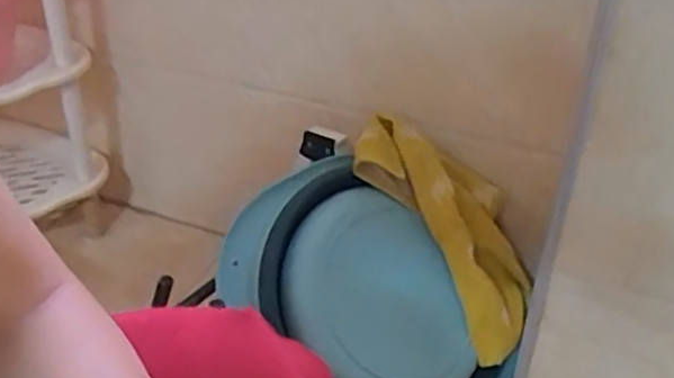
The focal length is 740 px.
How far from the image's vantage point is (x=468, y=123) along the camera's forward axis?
966 mm

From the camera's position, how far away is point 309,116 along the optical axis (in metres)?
1.061

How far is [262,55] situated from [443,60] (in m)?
0.272

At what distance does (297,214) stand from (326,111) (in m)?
0.202

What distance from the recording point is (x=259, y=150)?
1110 mm

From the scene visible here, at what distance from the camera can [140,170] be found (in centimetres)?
124.7

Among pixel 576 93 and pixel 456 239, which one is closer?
pixel 576 93

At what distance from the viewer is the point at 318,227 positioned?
2.935 ft

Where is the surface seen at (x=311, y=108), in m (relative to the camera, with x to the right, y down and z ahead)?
(-0.037, -0.115, 1.055)

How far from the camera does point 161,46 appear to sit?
1114 mm

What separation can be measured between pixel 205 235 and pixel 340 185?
0.398 meters

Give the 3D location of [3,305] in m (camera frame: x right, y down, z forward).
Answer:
(-0.147, 0.051, 0.326)

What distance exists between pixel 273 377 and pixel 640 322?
0.469 meters

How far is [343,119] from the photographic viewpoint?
1.047 metres

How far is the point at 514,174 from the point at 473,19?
0.226 m

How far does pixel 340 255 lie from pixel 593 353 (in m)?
0.306

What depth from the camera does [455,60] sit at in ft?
3.022

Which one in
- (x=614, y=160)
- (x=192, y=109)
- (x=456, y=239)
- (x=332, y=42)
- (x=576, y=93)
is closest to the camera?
(x=614, y=160)

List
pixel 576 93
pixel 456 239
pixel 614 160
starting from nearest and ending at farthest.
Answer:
pixel 614 160, pixel 576 93, pixel 456 239

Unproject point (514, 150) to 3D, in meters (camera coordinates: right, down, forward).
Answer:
(0.231, -0.051, 0.959)

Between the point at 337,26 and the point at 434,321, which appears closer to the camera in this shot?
the point at 434,321

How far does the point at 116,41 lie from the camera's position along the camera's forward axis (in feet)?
3.720

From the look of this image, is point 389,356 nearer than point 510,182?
Yes
